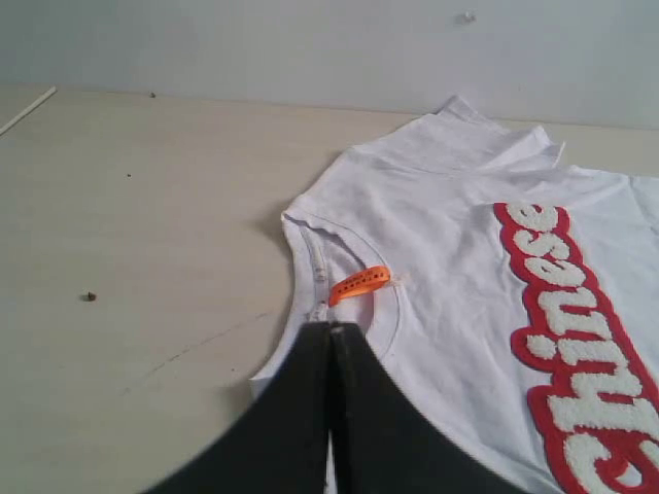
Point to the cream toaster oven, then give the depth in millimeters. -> not in this picture
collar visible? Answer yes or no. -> yes
